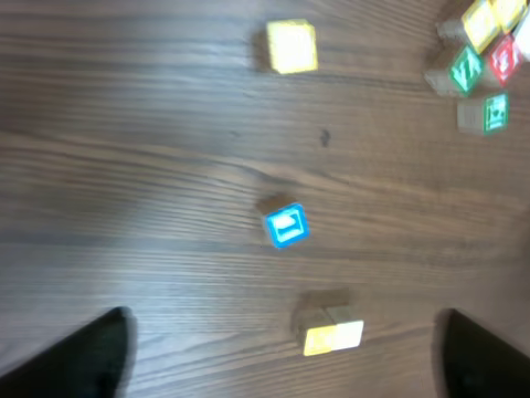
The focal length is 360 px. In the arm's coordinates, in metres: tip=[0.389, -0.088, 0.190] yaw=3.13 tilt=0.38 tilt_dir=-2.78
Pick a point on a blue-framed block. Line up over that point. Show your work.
Blue-framed block: at (286, 221)
Going straight down, the gripper lands at: (186, 165)
Error right in the image ≈ 0.072 m
Error up in the image ≈ -0.043 m
Image right, in the arm's axes = (cos(yaw), sin(yaw)) = (cos(3.13), sin(3.13)) = (-1.000, 0.012)
Image up, in the arm's axes = (-sin(yaw), cos(yaw)) = (-0.012, -1.000)
Move = error right × image right + error up × image up = 0.072 × (-1.000, 0.012) + (-0.043) × (-0.012, -1.000) = (-0.071, 0.044) m
New position = tip + move = (0.389, -0.088) + (-0.071, 0.044) = (0.318, -0.044) m
Length of the move = √((-0.071)² + 0.044²) = 0.084 m
Lined up before the move (within 0.02 m)? 0.084 ≥ 0.02, so no
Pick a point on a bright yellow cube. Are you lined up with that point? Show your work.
Bright yellow cube: at (480, 22)
Going straight down, the gripper lands at: (186, 165)
Error right in the image ≈ 0.241 m
Error up in the image ≈ 0.112 m
Image right, in the arm's axes = (cos(yaw), sin(yaw)) = (cos(3.13), sin(3.13)) = (-1.000, 0.012)
Image up, in the arm's axes = (-sin(yaw), cos(yaw)) = (-0.012, -1.000)
Move = error right × image right + error up × image up = 0.241 × (-1.000, 0.012) + 0.112 × (-0.012, -1.000) = (-0.242, -0.109) m
New position = tip + move = (0.389, -0.088) + (-0.242, -0.109) = (0.147, -0.197) m
Length of the move = √((-0.242)² + (-0.109)²) = 0.265 m
Lined up (within 0.02 m)? 0.265 ≥ 0.02, so no
